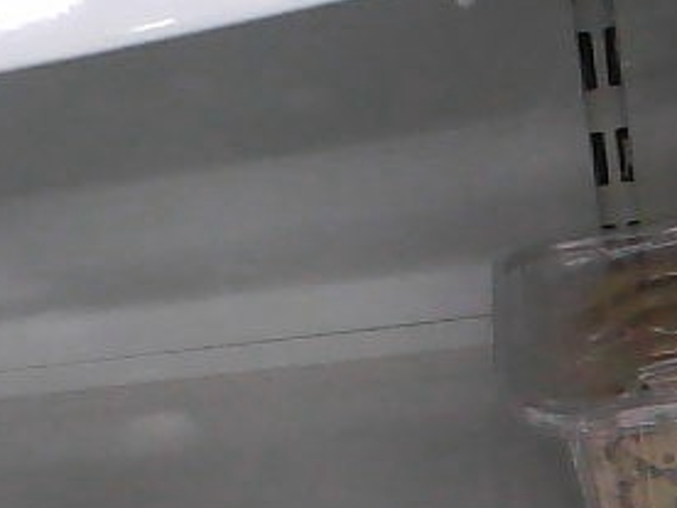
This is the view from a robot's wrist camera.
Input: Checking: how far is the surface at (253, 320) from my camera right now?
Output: 69.0cm
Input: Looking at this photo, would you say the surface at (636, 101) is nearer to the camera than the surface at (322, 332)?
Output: yes
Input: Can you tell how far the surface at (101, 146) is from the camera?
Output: 66.3cm
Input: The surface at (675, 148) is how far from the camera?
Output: 59.3cm
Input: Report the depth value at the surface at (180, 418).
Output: 67.7cm
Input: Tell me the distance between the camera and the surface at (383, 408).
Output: 63.1cm
